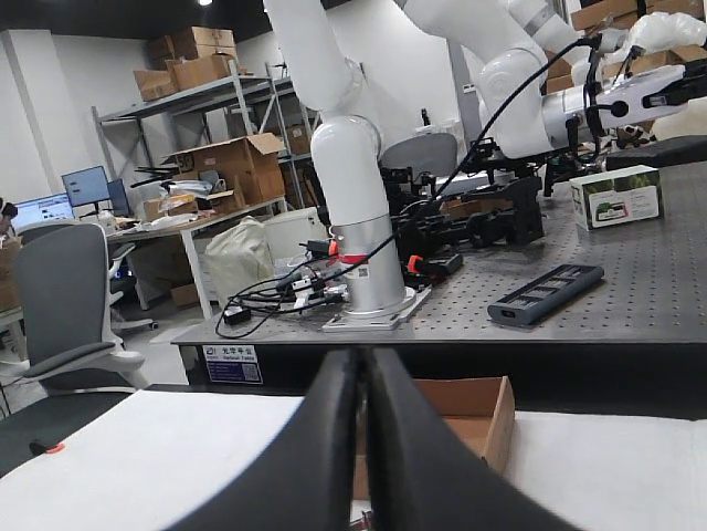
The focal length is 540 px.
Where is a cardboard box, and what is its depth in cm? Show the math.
Pixel: (244, 160)
Opposite edges: (222, 142), (237, 209)
Size in pixels = sqrt((237 - 222)^2 + (209 - 142)^2) = 69 px
Real size: about 53.8 cm
Distance = focal length * real size / size in pixels = 540 * 53.8 / 69 = 421.0 cm
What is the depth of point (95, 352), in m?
1.565
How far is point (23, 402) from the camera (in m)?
2.177
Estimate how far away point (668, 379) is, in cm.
62.5
